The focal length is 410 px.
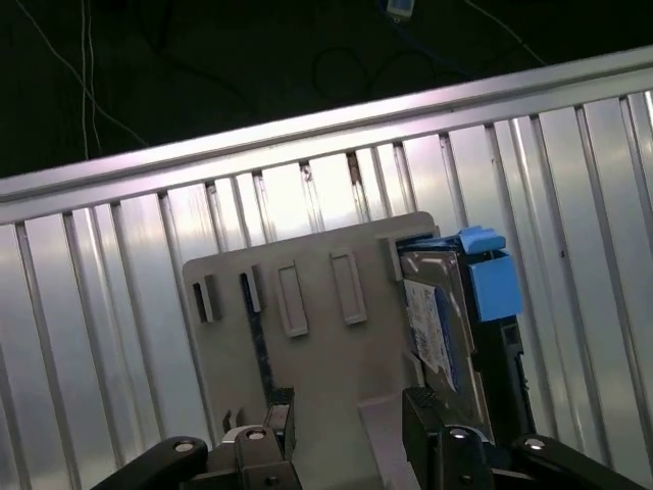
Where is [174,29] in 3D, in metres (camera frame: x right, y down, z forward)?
(-0.433, -0.640, 1.166)

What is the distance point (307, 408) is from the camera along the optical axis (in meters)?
0.33

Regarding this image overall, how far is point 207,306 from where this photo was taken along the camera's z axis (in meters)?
0.30

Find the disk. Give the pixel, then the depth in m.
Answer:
[439,328], 0.229 m

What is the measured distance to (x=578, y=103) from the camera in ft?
1.12

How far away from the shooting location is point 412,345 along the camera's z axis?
1.041ft

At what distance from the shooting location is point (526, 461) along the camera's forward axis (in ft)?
0.35

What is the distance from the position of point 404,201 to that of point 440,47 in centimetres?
104.0

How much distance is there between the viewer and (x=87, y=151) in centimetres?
116.6

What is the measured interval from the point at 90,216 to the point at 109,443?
18.8 centimetres

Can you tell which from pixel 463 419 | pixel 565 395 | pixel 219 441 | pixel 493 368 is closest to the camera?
pixel 493 368

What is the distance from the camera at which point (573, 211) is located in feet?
1.12

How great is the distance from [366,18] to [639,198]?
1.05 meters

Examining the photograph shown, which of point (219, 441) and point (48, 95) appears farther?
point (48, 95)

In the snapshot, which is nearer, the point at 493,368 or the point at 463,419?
the point at 493,368

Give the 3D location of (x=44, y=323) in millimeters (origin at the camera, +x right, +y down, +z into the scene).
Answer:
(-231, 61, 332)

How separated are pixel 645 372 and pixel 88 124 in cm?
135.0

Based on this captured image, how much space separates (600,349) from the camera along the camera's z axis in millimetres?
341
